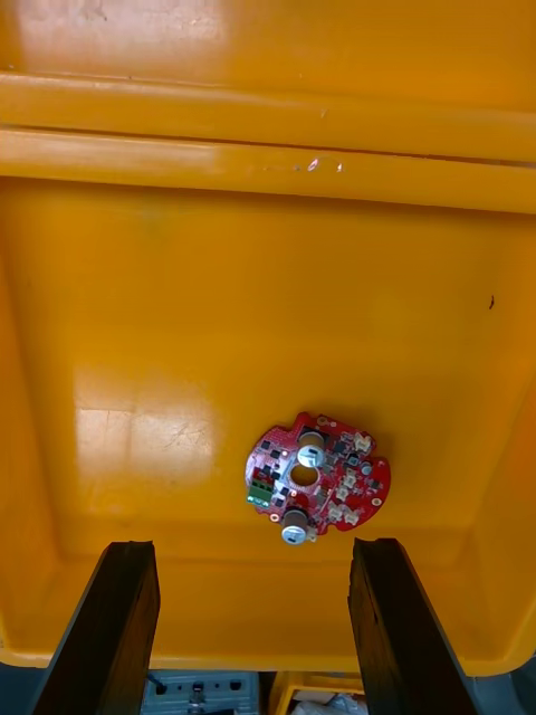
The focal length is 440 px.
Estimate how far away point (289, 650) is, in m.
0.288
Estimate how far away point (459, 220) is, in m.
0.220
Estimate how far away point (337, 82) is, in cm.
19.3
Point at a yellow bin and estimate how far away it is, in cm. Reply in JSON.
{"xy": [179, 239], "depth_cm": 22.3}
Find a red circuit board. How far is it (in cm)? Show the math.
Location: (348, 483)
Opposite edges: (256, 445), (380, 507)
Span in the image = sqrt((380 - 256)^2 + (507 - 445)^2) = 139 px
True span: about 9.0 cm
Distance = focal length * true span / span in the image = 440 * 9.0 / 139 = 28.5 cm
